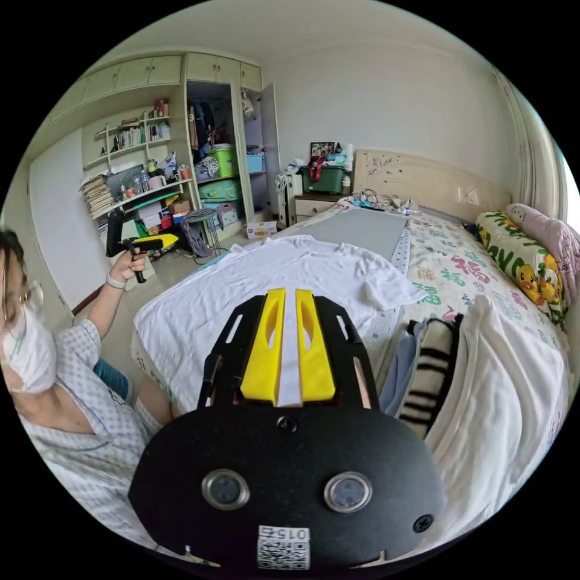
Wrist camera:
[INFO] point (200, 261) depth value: 194 cm
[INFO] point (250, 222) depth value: 258 cm
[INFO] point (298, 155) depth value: 207 cm
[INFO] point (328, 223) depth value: 104 cm
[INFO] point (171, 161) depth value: 156 cm
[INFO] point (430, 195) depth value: 148 cm
